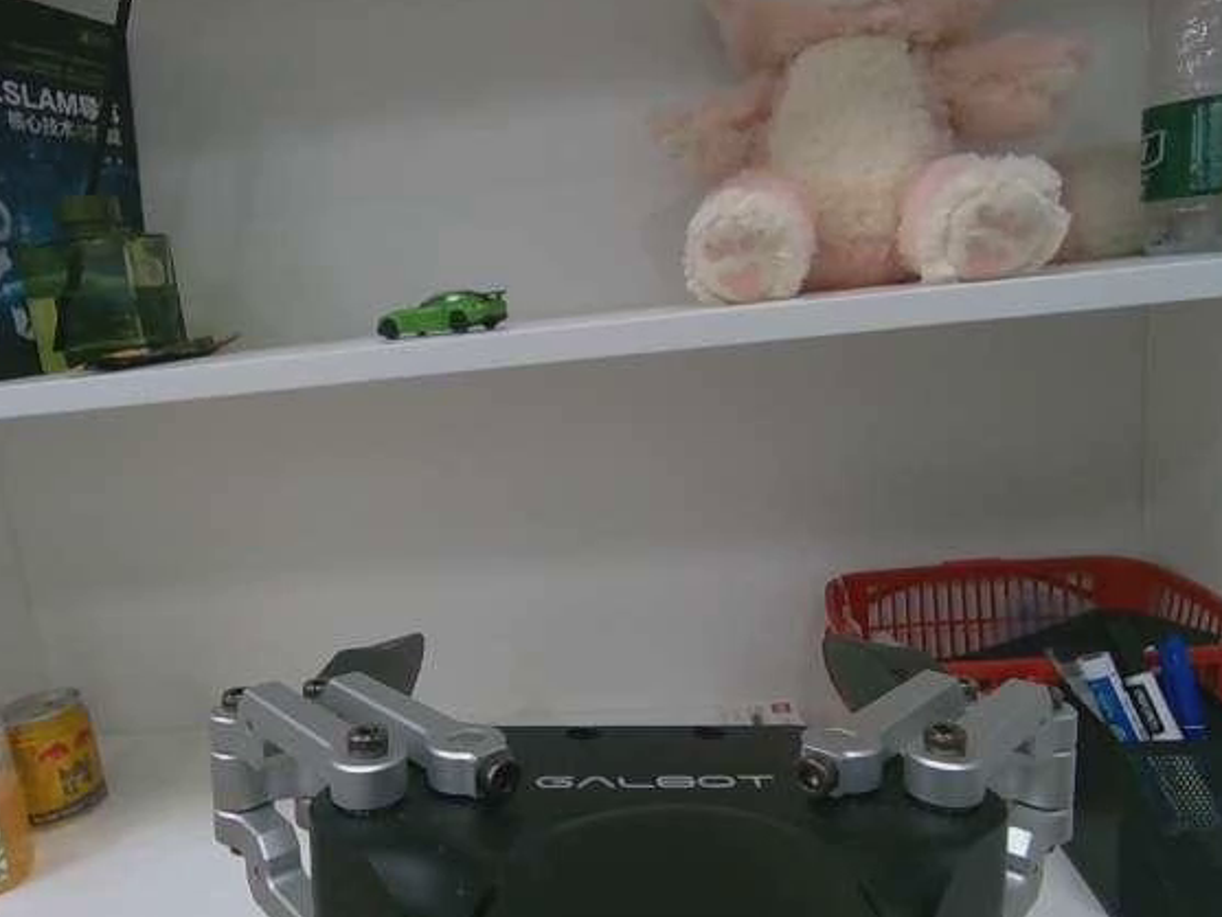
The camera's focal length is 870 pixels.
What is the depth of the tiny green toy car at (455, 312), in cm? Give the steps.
Real size ≈ 7.8 cm
Edge pixels: (381, 321), (508, 307)
Apparent size = √((508 − 381)² + (321 − 307)²) = 128 px
Depth = focal length × real size / apparent size = 870 × 7.8 / 128 = 53.0 cm
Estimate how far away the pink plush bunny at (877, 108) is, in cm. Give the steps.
Real size ≈ 20.9 cm
Edge pixels: (698, 108), (1056, 108)
Apparent size = 1056 − 698 = 358 px
Depth = focal length × real size / apparent size = 870 × 20.9 / 358 = 50.8 cm
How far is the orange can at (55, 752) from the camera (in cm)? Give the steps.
Real size ≈ 9.9 cm
Edge pixels: (39, 693), (73, 816)
Apparent size = √((73 − 39)² + (816 − 693)²) = 128 px
Depth = focal length × real size / apparent size = 870 × 9.9 / 128 = 67.3 cm
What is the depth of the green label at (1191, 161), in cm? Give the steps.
Real size ≈ 5.1 cm
Edge pixels: (1191, 102), (1191, 196)
Apparent size = 196 − 102 = 94 px
Depth = focal length × real size / apparent size = 870 × 5.1 / 94 = 47.2 cm
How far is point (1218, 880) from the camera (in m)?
0.45
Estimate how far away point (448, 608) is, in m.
0.75
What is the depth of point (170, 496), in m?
0.76
